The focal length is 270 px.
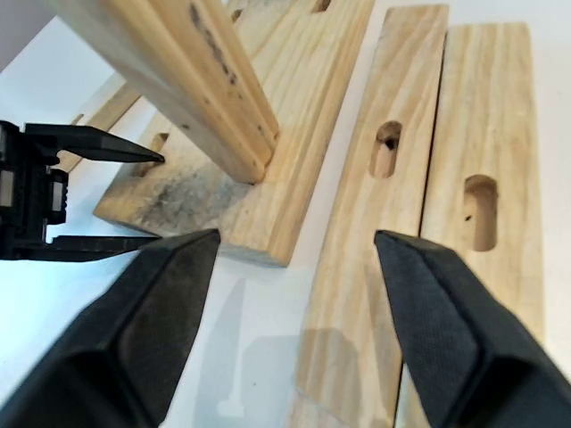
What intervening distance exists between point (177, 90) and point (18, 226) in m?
0.140

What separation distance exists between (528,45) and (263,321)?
0.645 feet

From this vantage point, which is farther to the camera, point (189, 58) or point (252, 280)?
point (252, 280)

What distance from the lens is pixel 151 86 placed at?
9.3 cm

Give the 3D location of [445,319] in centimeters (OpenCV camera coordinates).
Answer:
(3.4, 2.0, 5.9)

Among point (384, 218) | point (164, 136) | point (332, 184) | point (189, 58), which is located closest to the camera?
point (189, 58)

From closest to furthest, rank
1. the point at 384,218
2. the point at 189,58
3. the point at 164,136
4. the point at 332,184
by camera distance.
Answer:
the point at 189,58
the point at 384,218
the point at 332,184
the point at 164,136

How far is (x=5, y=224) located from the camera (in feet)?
0.491

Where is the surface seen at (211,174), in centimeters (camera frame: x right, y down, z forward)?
(-4.8, -3.3, 16.9)

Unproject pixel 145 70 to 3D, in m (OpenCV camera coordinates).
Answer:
(-0.046, -0.050, 0.087)

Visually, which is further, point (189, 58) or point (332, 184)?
point (332, 184)

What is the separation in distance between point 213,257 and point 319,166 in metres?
0.096

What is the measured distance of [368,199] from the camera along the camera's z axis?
131mm

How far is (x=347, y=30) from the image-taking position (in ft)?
0.606

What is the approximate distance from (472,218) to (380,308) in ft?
0.187

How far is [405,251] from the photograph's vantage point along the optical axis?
77 mm

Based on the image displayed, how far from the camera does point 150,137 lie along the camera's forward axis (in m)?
0.210

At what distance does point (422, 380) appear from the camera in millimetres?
67

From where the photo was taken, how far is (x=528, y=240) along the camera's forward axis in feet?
0.338

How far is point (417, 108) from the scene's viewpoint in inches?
5.54

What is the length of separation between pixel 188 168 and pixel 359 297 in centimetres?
13.5

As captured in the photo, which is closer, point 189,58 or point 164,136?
point 189,58

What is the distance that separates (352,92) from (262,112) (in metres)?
0.080
